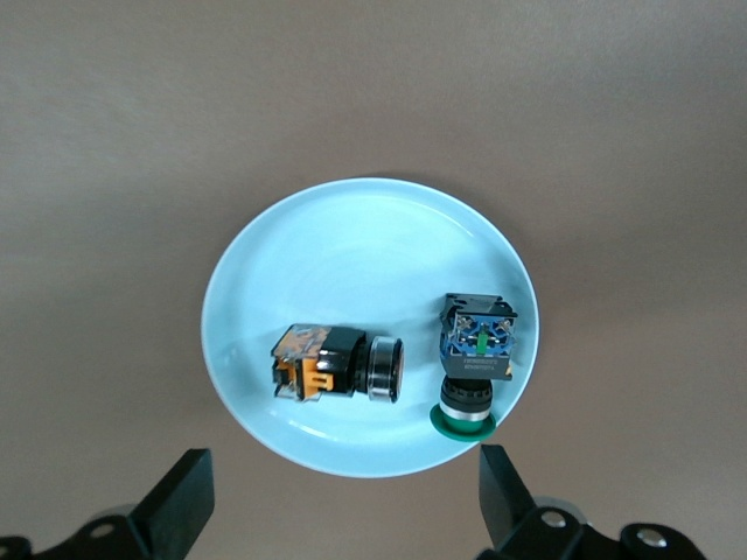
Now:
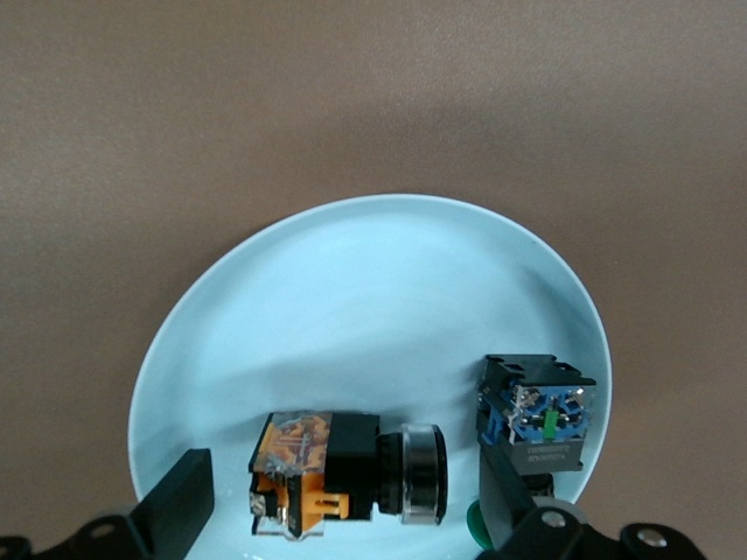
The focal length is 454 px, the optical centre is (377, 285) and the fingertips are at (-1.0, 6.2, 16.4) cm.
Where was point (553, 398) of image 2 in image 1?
[483, 324]
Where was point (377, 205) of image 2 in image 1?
[361, 185]
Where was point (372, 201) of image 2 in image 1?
[357, 182]
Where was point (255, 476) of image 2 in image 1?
[276, 359]
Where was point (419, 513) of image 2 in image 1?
[378, 393]
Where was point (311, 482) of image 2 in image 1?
[308, 365]
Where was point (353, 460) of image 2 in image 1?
[336, 354]
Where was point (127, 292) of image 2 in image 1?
[200, 240]
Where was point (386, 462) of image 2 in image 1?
[360, 358]
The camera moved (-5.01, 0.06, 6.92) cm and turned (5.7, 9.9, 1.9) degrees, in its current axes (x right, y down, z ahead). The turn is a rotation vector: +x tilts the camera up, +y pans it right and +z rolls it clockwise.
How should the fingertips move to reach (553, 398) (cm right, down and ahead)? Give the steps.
In image 1: (483, 324)
Lens distortion: small
With the camera's turn undone = (483, 324) rotated by (-5.7, -9.9, -1.9) degrees = (405, 366)
Parallax in x = 405 - 553 = -148 px
Pixels from centre = 405 - 377 = 28 px
Depth = (focal length * move right - pixels from centre * move ahead) / parallax = (454 * (-5.01) - 28 * 6.92) / (-148) = (-2274.54 - 193.76) / (-148) = -2468.3 / (-148) = 16.7 cm
Right of the camera = (x - centre x) * depth / focal length = (553 - 377) * 16.7 / 454 = 6.5 cm
Down from the camera = (y - centre y) * depth / focal length = (398 - 285) * 16.7 / 454 = 4.2 cm
Offset = (right, down, depth) - fingertips = (6.5, 4.2, 16.7) - (-1.0, 6.2, 16.4) = (7.5, -2.0, 0.3) cm
Would the fingertips close on that exact spot? no
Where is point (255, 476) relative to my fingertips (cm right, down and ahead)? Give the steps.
In image 1: (276, 359)
Lens distortion: small
With the camera's turn undone = (276, 359) rotated by (-5.7, -9.9, -1.9) degrees = (190, 417)
Parallax in x = 190 - 255 = -65 px
Pixels from centre = 190 - 377 = -187 px
Depth = (focal length * move right - pixels from centre * move ahead) / parallax = (454 * (-5.01) - (-187) * 6.92) / (-65) = (-2274.54 - (-1294.04)) / (-65) = -980.5 / (-65) = 15.1 cm
Right of the camera = (x - centre x) * depth / focal length = (255 - 377) * 15.1 / 454 = -4.1 cm
Down from the camera = (y - centre y) * depth / focal length = (476 - 285) * 15.1 / 454 = 6.4 cm
Offset = (right, down, depth) - fingertips = (-4.1, 6.4, 15.1) - (-1.0, 6.2, 16.4) = (-3.1, 0.2, -1.3) cm
Would the fingertips close on that exact spot? maybe
